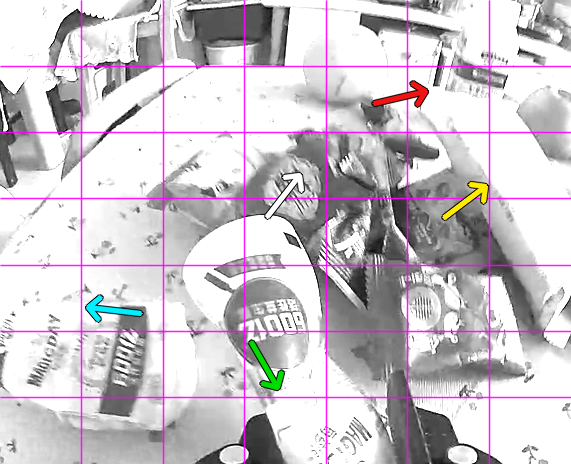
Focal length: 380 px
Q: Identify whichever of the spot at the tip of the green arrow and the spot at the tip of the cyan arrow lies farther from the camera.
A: I'd go with the spot at the tip of the cyan arrow.
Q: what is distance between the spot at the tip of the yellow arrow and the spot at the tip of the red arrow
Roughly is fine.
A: Close to 6 centimetres.
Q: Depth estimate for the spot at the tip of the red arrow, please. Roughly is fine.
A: Its depth is about 17 centimetres.
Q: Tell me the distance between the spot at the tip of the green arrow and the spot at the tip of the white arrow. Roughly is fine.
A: I get 9 centimetres.
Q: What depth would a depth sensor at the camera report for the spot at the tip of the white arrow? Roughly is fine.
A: The spot at the tip of the white arrow sits about 15 centimetres away.
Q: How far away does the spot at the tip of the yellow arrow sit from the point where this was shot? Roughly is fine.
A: Looks like 16 centimetres.
